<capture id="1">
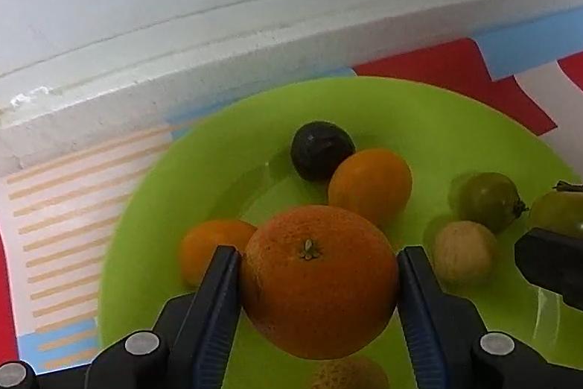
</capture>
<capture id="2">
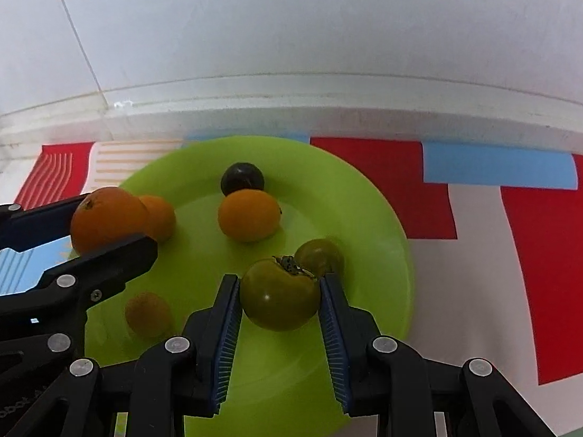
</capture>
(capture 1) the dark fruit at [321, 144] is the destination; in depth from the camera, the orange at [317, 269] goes farther
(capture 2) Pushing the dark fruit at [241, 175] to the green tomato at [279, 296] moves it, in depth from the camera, closer
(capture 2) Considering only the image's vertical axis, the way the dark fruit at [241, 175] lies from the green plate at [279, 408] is up.
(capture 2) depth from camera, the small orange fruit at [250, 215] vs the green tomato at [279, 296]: farther
